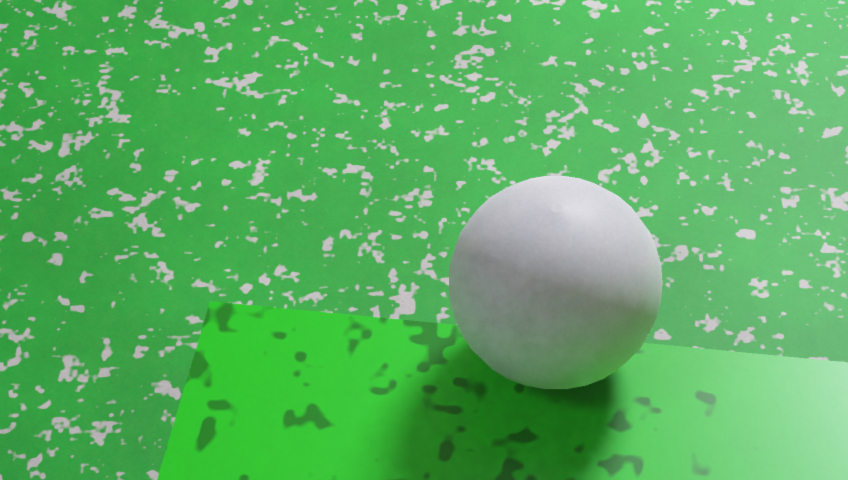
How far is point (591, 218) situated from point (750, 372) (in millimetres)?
59

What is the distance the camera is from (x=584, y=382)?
17.46 inches

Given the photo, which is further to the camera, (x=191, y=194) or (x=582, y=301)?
(x=191, y=194)

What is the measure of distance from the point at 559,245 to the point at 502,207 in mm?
17

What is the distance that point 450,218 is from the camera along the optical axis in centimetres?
49.8

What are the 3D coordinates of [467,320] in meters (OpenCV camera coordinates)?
(0.009, 0.017, 0.440)

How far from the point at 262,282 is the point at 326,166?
1.61 inches

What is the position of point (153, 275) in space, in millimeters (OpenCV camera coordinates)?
(-64, 8, 488)

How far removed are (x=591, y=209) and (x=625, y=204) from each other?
1.3 cm

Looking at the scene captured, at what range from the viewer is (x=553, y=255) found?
428 mm

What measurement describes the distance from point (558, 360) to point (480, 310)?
0.064 ft

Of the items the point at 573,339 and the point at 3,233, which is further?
the point at 3,233

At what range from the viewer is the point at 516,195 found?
17.32 inches

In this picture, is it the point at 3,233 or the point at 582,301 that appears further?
the point at 3,233

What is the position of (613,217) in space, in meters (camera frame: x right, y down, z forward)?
(0.040, -0.005, 0.436)

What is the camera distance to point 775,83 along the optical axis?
0.527m

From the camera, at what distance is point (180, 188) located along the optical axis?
50.7 cm

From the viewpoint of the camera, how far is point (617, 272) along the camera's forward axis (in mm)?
430

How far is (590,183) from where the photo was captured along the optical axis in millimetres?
446

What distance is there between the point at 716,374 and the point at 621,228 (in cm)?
4.8

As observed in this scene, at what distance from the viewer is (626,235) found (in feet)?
1.427
